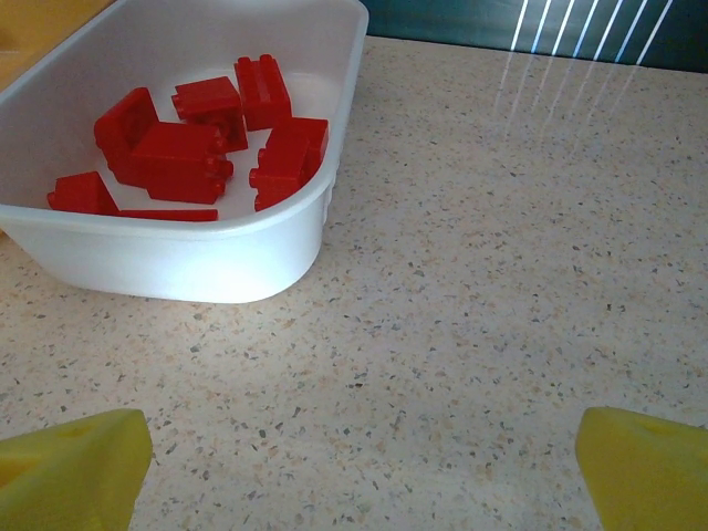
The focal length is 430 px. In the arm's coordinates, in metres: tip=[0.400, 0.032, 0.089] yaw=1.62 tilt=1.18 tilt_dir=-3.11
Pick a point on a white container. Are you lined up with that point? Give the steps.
White container: at (158, 44)
Where the gripper would land if lowered straight down: (352, 515)
Error right in the image ≈ -0.142 m
Error up in the image ≈ 0.288 m
Image right, in the arm's axes = (cos(yaw), sin(yaw)) = (cos(1.62), sin(1.62)) = (-0.049, 0.999)
Image up, in the arm's axes = (-sin(yaw), cos(yaw)) = (-0.999, -0.049)
Move = error right * image right + error up * image up = -0.142 * (-0.049, 0.999) + 0.288 * (-0.999, -0.049) = (-0.281, -0.156) m
New position = tip + move = (0.400, 0.032) + (-0.281, -0.156) = (0.119, -0.124) m
Length of the move = sqrt((-0.281)^2 + (-0.156)^2) = 0.321 m
Lined up (within 0.02 m)? 0.321 >= 0.02, so no
